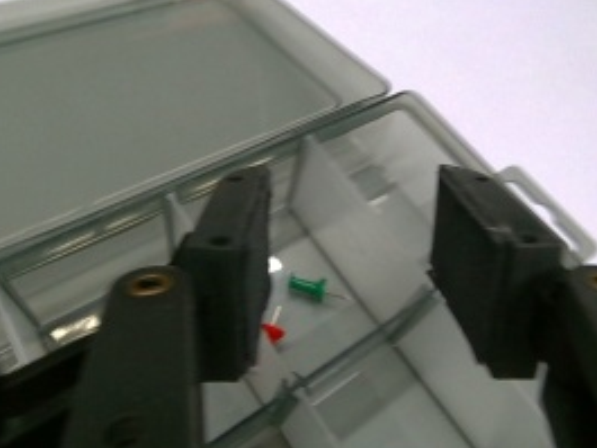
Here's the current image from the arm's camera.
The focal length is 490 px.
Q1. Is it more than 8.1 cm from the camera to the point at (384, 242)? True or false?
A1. true

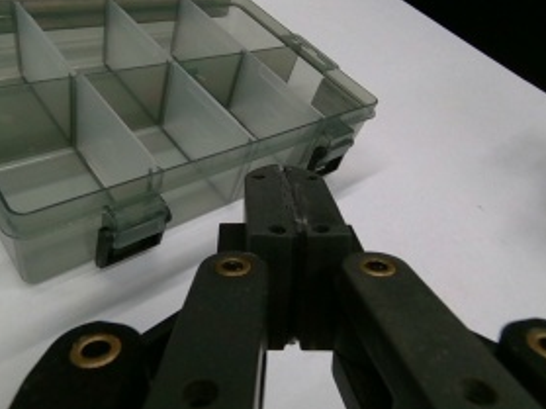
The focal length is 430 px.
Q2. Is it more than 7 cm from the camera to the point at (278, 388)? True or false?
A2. true

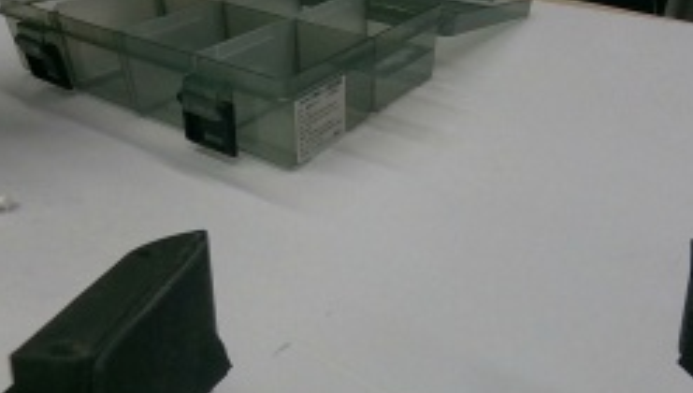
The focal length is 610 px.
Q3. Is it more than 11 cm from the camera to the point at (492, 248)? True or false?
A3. true

